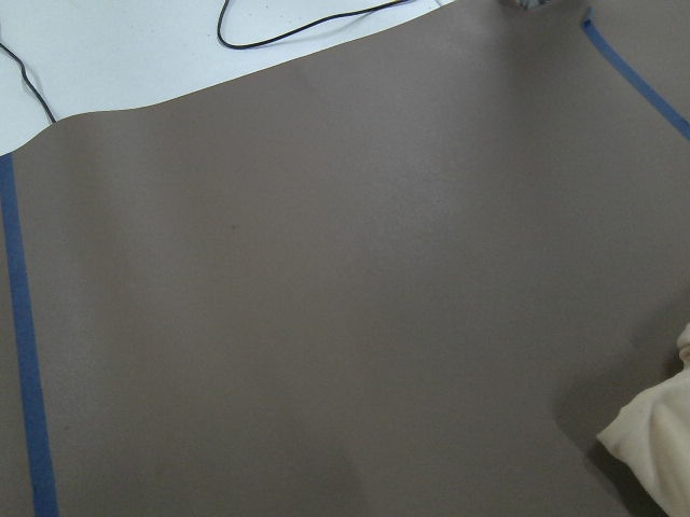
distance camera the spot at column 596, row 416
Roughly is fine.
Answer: About 228 mm.
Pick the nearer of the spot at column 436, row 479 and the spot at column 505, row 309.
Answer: Going with the spot at column 436, row 479.
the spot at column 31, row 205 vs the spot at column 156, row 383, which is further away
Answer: The spot at column 31, row 205 is the farther one.
